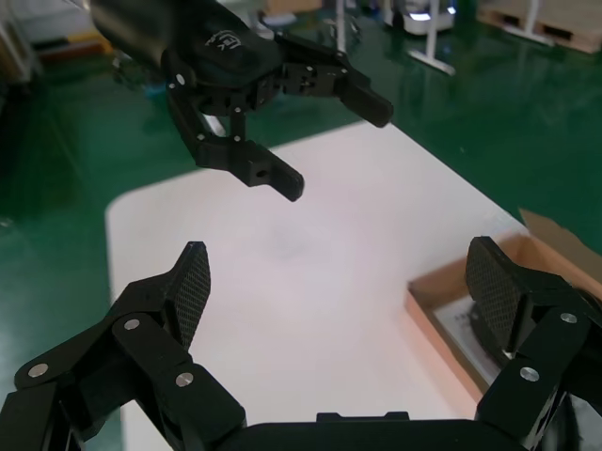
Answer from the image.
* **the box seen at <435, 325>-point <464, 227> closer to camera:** The box seen at <435, 325>.
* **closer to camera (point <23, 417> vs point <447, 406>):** Point <23, 417>.
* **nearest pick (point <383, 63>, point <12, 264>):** Point <12, 264>.
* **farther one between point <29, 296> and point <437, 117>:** Point <437, 117>.
